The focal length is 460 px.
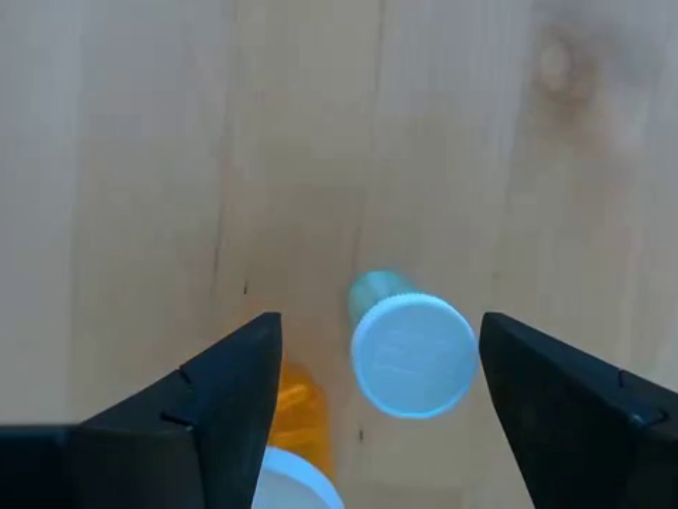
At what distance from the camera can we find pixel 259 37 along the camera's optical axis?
14.7cm

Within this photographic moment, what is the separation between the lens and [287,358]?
0.520 feet

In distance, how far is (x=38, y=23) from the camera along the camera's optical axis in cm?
14.3

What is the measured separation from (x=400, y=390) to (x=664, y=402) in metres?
0.046

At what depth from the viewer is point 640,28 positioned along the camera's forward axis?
0.153 metres

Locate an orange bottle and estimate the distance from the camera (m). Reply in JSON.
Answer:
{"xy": [300, 403], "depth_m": 0.152}

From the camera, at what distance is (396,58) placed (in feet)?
0.491

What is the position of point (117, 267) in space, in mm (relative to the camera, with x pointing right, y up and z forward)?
(-74, -5, 152)

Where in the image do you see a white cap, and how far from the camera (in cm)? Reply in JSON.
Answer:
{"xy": [411, 352], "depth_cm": 9.4}

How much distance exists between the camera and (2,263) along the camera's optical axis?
150 millimetres

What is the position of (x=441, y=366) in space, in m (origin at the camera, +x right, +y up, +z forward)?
(0.021, -0.023, 0.095)

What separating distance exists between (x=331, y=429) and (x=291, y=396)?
0.022 metres

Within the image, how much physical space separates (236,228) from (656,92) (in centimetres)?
15.0

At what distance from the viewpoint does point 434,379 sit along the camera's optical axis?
0.095 metres

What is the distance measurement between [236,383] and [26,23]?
0.142m

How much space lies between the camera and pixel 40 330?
15.3 centimetres
